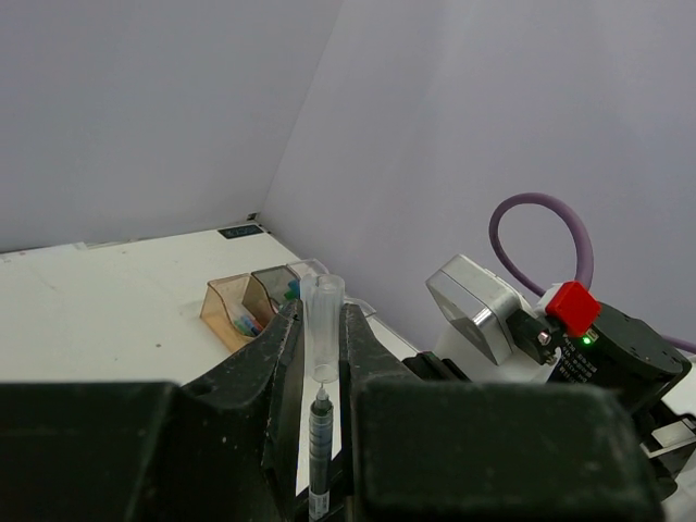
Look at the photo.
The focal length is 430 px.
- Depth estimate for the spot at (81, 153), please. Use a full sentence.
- The z-distance from the camera to the spot at (81, 153) is 59.1 cm.
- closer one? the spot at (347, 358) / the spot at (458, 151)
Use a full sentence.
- Of the spot at (347, 358) and the spot at (458, 151), the lower depth value goes to the spot at (347, 358).
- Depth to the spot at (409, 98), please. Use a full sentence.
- The spot at (409, 98) lies at roughly 77.4 cm from the camera.
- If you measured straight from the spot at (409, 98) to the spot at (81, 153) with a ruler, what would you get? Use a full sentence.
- In the real scene, the spot at (409, 98) and the spot at (81, 153) are separated by 54.2 cm, point to point.
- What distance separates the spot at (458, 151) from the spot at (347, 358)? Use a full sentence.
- The Euclidean distance from the spot at (458, 151) to the spot at (347, 358) measures 71.9 cm.
